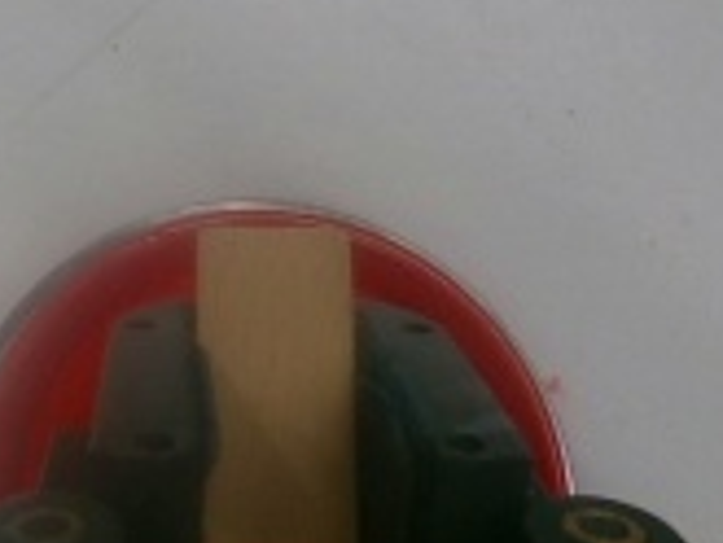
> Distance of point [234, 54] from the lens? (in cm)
14.8 cm
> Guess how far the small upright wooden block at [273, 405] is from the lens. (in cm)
9.3 cm
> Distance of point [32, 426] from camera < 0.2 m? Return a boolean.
True
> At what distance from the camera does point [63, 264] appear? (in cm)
13.0 cm
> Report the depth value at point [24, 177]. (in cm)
13.3 cm
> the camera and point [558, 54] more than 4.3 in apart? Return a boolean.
True
